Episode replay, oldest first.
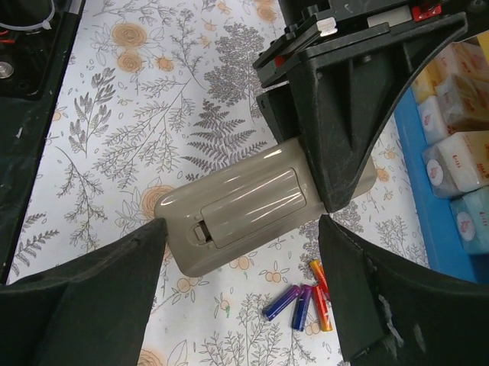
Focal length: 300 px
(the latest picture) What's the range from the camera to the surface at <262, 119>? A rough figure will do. 37 centimetres.
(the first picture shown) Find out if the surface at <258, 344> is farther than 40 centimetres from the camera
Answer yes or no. No.
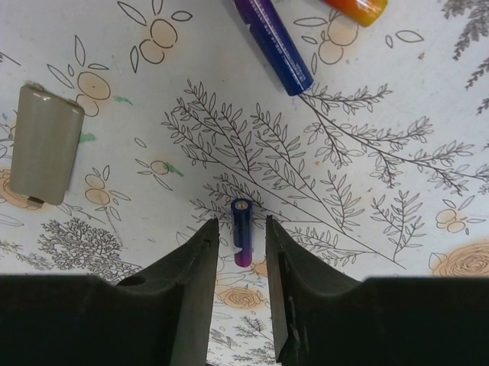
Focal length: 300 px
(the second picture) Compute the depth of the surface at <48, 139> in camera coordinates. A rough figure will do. 13 centimetres.
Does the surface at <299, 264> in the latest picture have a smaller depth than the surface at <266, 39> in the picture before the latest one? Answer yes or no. Yes.
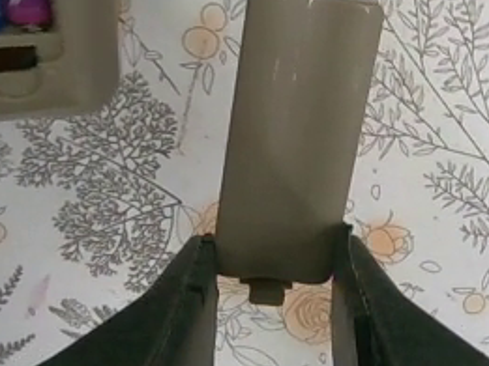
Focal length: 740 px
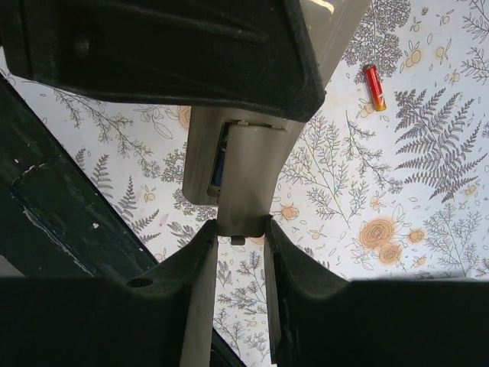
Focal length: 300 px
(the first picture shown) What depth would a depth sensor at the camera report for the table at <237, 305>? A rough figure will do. 28 centimetres.
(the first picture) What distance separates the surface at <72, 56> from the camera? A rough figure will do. 32 centimetres.
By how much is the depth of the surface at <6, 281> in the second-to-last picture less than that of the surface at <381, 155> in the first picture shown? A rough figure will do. 12 centimetres.
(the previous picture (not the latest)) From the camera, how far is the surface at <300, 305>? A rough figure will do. 29 centimetres.
